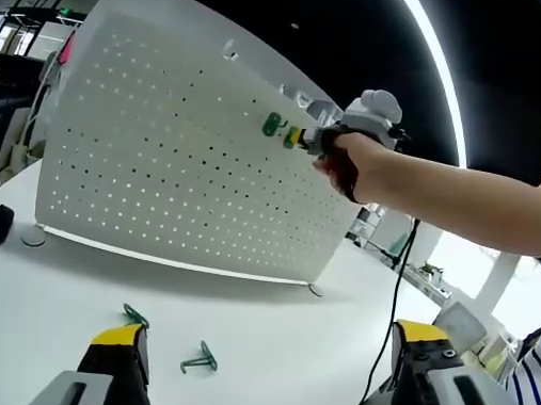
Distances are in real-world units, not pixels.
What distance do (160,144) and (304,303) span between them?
467mm

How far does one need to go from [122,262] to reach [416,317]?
1159mm

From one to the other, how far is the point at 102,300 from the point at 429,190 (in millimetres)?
412

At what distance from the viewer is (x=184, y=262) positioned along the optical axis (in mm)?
405

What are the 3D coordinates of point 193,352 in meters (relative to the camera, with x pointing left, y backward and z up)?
(0.100, -0.233, -0.192)

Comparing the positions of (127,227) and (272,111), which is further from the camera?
(272,111)

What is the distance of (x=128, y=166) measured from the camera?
294 mm

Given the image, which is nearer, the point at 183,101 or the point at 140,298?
the point at 140,298

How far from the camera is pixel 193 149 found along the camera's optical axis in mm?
338

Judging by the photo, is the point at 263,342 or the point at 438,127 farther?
the point at 438,127

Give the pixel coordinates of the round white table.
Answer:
[20,311]

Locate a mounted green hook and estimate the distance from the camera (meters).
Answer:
(272, 126), 0.386 meters

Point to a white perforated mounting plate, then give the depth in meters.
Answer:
[180, 162], 0.336 meters

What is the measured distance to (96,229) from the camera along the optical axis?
0.296 metres

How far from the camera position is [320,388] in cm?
25.3

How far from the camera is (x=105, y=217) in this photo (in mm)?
299

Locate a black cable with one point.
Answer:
[394,298]

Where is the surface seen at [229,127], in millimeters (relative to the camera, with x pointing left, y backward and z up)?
(66, -352, 124)

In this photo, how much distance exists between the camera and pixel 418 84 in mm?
2093

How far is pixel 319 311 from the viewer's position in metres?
0.504

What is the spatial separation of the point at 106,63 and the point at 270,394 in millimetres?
513
